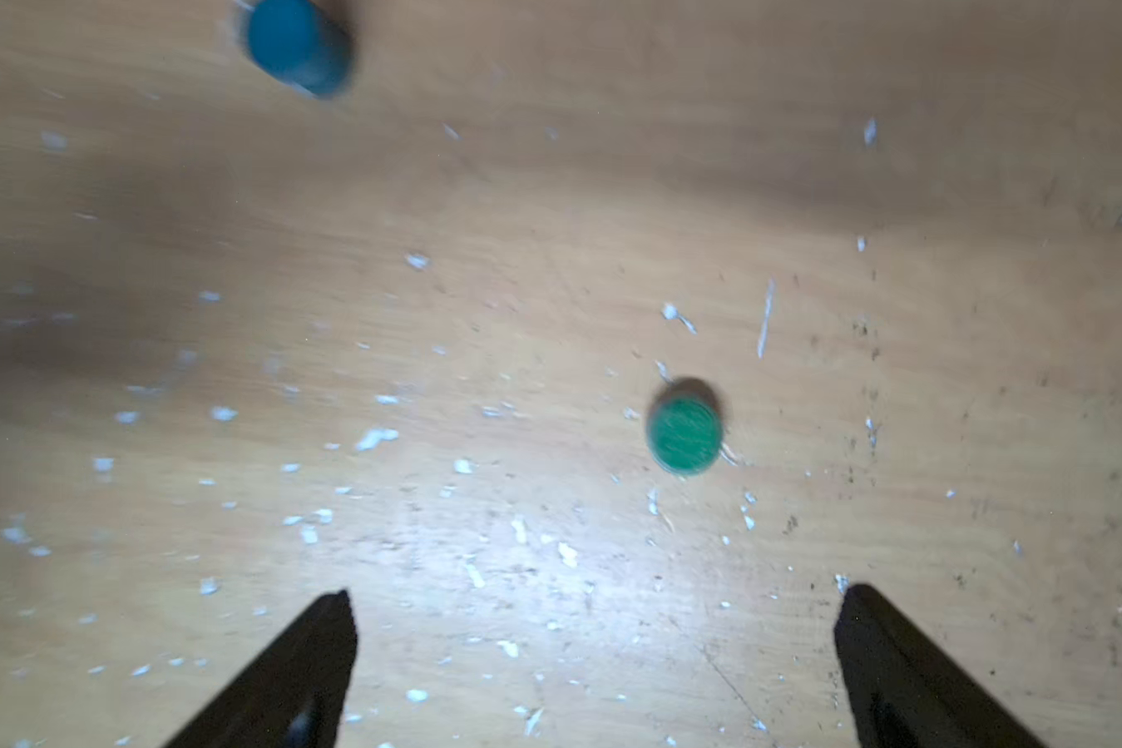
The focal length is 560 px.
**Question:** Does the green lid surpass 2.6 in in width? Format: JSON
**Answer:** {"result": false}

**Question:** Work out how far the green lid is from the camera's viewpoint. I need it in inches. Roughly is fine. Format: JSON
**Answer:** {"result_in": 9}

